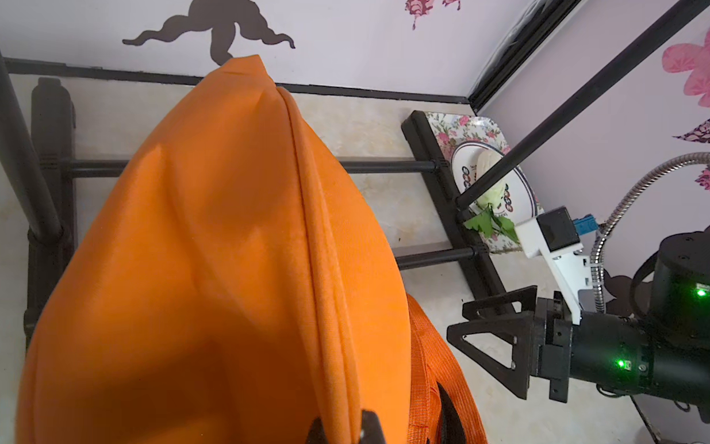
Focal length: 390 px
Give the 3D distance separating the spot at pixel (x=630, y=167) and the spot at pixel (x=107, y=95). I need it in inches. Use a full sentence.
From the spot at pixel (x=630, y=167) to the spot at pixel (x=107, y=95) it is 33.6 in.
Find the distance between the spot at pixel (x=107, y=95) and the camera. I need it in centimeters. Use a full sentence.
The depth of the spot at pixel (x=107, y=95) is 49.2 cm.
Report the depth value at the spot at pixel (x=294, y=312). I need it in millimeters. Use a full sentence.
From the viewpoint of this photo, the spot at pixel (x=294, y=312) is 90 mm away.
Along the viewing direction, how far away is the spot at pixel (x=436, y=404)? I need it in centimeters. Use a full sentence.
Along the camera's viewing axis, the spot at pixel (x=436, y=404) is 47.2 cm out.
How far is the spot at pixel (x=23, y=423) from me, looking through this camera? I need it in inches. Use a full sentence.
Measured from the camera, the spot at pixel (x=23, y=423) is 4.0 in away.
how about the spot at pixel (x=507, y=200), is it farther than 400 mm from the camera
yes
